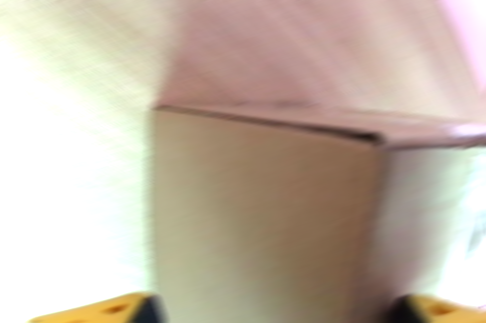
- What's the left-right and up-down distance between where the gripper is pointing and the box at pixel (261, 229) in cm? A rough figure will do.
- 1cm to the left, 1cm up
